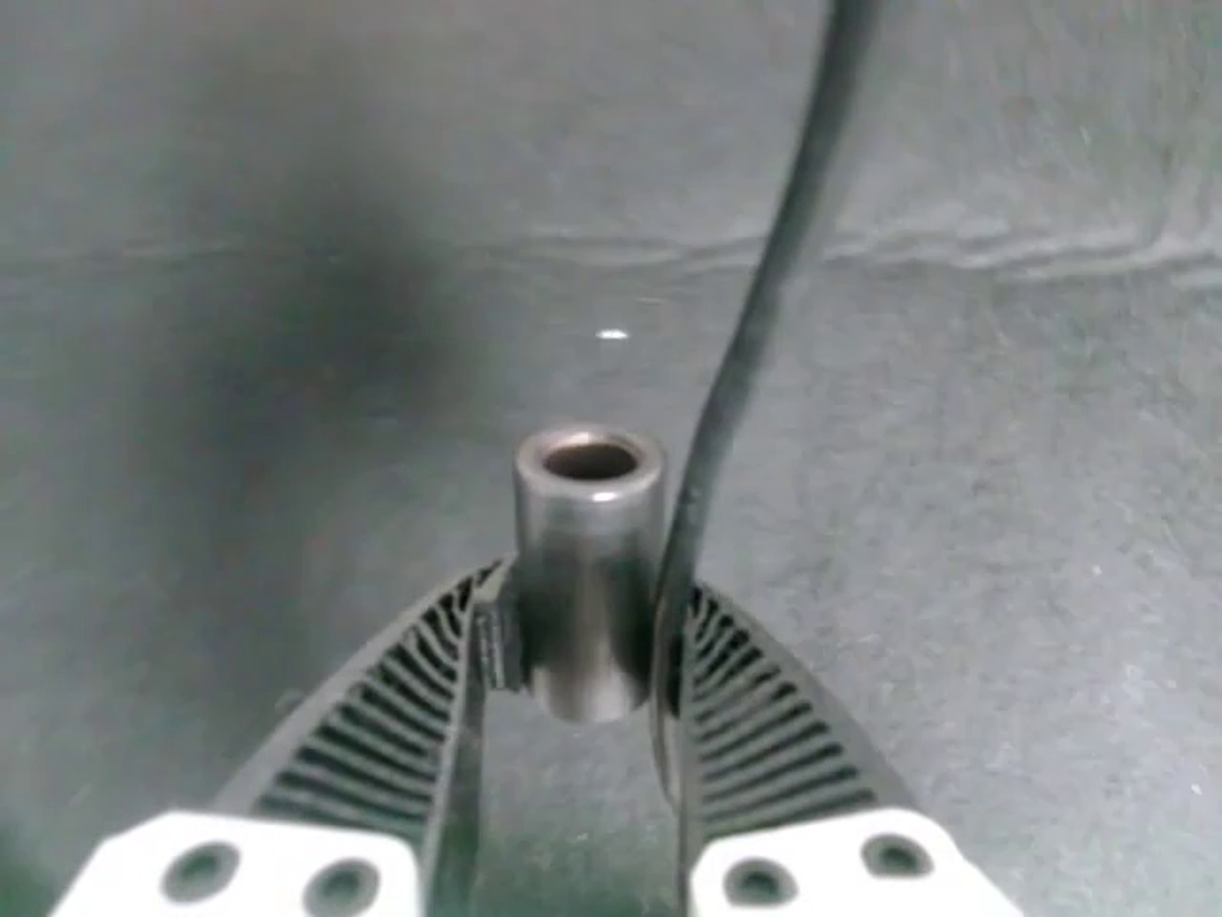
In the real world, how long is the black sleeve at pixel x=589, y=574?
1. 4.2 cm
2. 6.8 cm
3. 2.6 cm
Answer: 1. 4.2 cm
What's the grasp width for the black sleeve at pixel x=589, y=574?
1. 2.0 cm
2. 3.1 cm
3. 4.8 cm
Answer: 1. 2.0 cm
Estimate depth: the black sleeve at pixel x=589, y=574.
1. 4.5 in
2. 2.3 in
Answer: 1. 4.5 in
